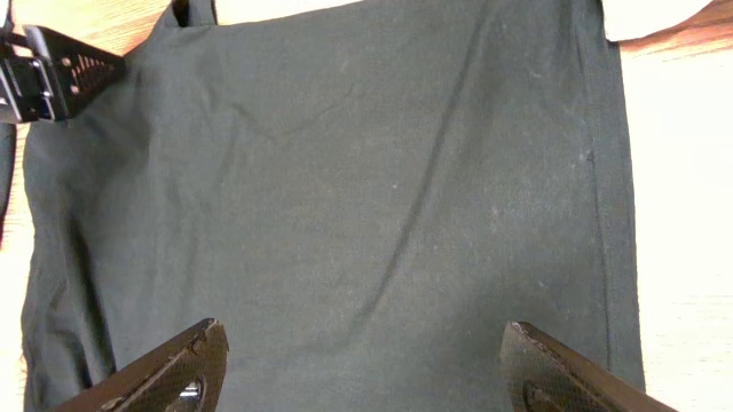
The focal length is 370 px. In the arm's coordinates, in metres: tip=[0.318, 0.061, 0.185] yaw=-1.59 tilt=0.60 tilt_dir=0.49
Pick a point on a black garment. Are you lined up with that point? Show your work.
Black garment: at (337, 182)
Where the gripper would land if lowered straight down: (446, 272)
Error right in the image ~ -0.091 m
Error up in the image ~ 0.073 m
Image right, in the arm's axes = (cos(yaw), sin(yaw)) = (cos(-1.59), sin(-1.59)) = (-0.019, -1.000)
Image up, in the arm's axes = (-sin(yaw), cos(yaw)) = (1.000, -0.019)
Move = error right * image right + error up * image up = -0.091 * (-0.019, -1.000) + 0.073 * (1.000, -0.019) = (0.075, 0.090) m
Target = tip + move = (0.318, 0.061) + (0.075, 0.090) = (0.393, 0.151) m
Distance to move = sqrt(0.075**2 + 0.090**2) = 0.117 m
Lined up (within 0.02 m)? 0.117 >= 0.02, so no
